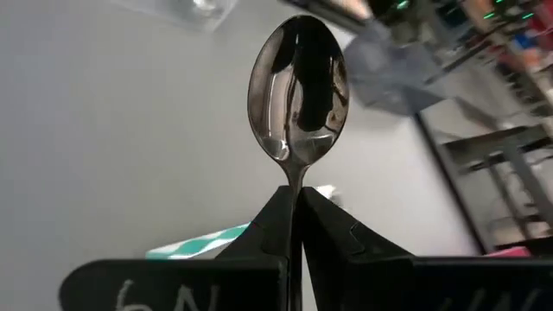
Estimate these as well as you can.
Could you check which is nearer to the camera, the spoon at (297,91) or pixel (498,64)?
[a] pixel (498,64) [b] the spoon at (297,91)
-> b
